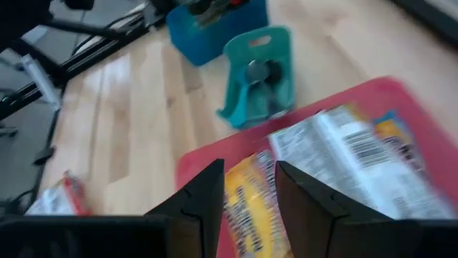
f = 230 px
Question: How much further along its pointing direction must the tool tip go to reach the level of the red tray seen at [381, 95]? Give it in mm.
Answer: approx. 133 mm

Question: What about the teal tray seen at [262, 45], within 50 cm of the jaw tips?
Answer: yes

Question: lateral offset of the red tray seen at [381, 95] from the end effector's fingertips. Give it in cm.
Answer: right 14.1 cm

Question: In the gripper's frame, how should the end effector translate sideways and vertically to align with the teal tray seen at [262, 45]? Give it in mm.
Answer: right 43 mm and up 52 mm

